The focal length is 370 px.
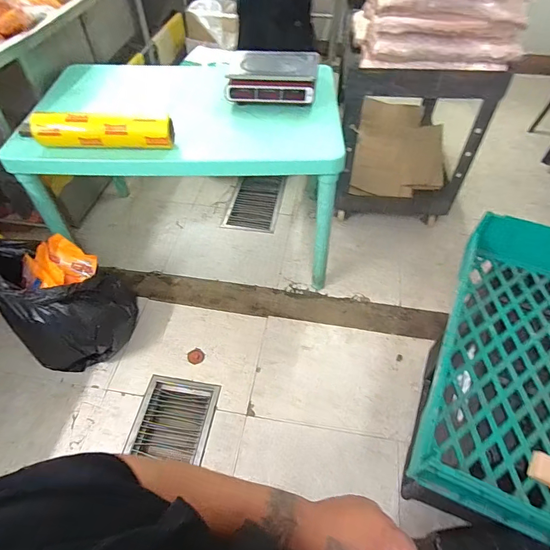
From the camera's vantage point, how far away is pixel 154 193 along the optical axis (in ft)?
7.474

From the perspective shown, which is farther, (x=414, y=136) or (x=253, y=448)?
(x=414, y=136)

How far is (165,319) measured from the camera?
1.684m

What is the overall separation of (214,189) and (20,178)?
1.115 metres

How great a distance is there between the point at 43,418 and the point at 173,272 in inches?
32.88

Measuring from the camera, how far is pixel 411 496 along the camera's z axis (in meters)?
1.171

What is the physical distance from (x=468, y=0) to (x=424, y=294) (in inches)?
43.92

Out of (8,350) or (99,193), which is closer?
(8,350)

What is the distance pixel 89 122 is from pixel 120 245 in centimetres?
80.9

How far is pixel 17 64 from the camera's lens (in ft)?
4.961

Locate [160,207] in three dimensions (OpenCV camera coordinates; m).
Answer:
(-0.682, -0.390, 2.225)

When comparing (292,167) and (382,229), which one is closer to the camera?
(292,167)

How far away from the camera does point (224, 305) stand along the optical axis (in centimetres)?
177.7

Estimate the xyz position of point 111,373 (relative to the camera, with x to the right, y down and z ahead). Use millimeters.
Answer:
(-696, 424, 1519)

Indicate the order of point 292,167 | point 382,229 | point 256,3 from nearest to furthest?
point 292,167
point 256,3
point 382,229

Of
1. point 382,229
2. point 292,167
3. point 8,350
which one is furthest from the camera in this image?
point 382,229

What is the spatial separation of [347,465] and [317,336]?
1.825 ft

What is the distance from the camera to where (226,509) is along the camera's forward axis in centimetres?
35.4

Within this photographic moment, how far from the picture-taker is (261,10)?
1731 millimetres

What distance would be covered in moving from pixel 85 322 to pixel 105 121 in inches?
28.00

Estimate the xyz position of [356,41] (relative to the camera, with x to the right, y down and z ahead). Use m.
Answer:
(0.361, -1.026, 1.722)

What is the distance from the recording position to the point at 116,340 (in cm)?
148.5

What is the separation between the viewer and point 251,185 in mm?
2354
